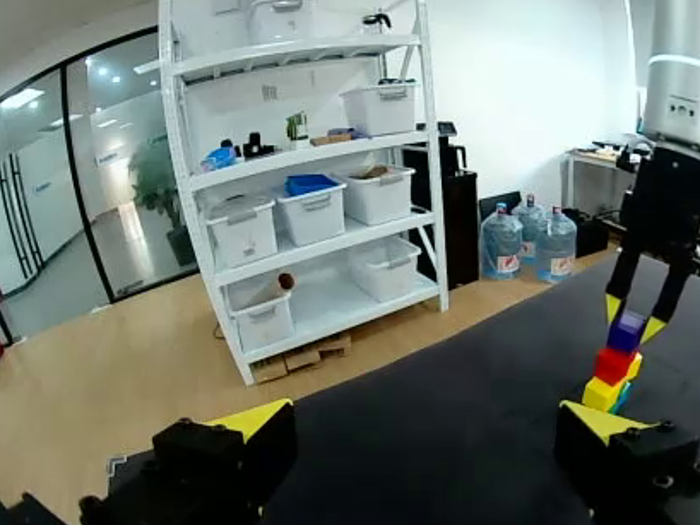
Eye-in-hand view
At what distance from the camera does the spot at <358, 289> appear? approx. 1.89 m
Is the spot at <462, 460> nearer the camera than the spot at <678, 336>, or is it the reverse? the spot at <462, 460>
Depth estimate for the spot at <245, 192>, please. approx. 1.74 m
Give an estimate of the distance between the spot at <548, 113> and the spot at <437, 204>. approx. 1.41 m
